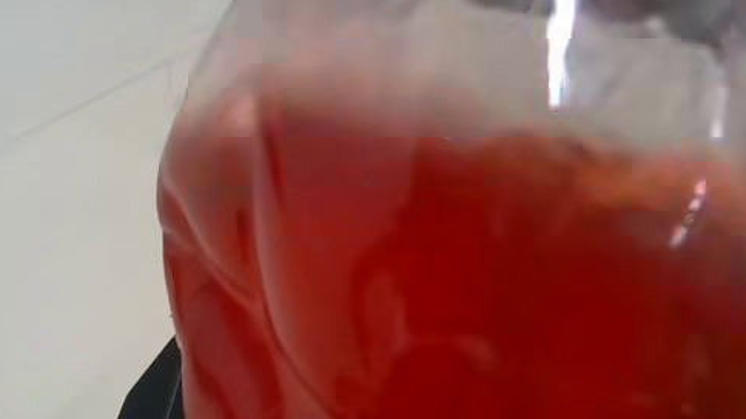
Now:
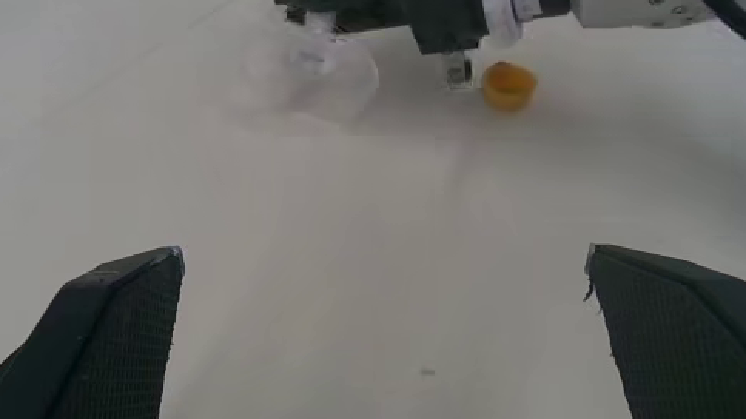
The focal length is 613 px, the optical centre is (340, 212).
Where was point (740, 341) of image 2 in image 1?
on the gripper
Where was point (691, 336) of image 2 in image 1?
on the gripper
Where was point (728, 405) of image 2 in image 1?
on the gripper
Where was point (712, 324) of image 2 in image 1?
on the gripper
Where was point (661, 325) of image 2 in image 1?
on the gripper
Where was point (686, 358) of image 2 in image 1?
on the gripper
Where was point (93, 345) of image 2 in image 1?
on the gripper
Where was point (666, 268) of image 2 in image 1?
on the gripper
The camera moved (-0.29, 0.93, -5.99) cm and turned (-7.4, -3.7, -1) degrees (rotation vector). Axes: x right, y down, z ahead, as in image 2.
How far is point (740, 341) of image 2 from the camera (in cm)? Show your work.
Same point in image 1: it moves with the camera, so can't triangulate
Estimated depth: about 6.7 cm
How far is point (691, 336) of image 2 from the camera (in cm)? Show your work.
Same point in image 1: it moves with the camera, so can't triangulate
Estimated depth: about 7.5 cm
